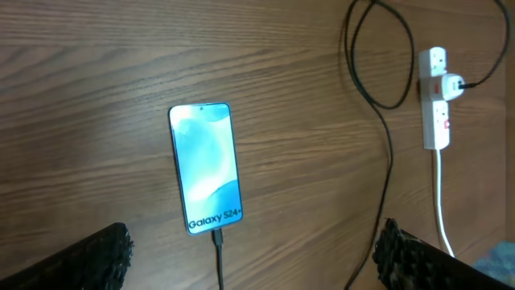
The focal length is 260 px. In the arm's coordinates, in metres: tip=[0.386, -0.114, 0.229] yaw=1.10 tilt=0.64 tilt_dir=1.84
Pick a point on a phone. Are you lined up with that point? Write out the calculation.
Phone: pixel (201, 124)
Where the gripper would land if lowered straight down: (159, 165)
Gap right in the picture ≈ 0.047 m
Gap up in the picture ≈ 0.049 m
Picture right, in the arm's axes = (cos(yaw), sin(yaw)) = (cos(1.10), sin(1.10)) = (0.454, 0.891)
Picture up, in the arm's axes = (-sin(yaw), cos(yaw)) = (-0.891, 0.454)
Move = gap right * picture right + gap up * picture up = 0.047 * (0.454, 0.891) + 0.049 * (-0.891, 0.454) = (-0.022, 0.064) m
Goal = tip + move = (0.386, -0.114) + (-0.022, 0.064) = (0.364, -0.050) m
Length of the move = sqrt((-0.022)^2 + 0.064^2) = 0.068 m
Lined up (within 0.02 m)? 0.068 >= 0.02, so no
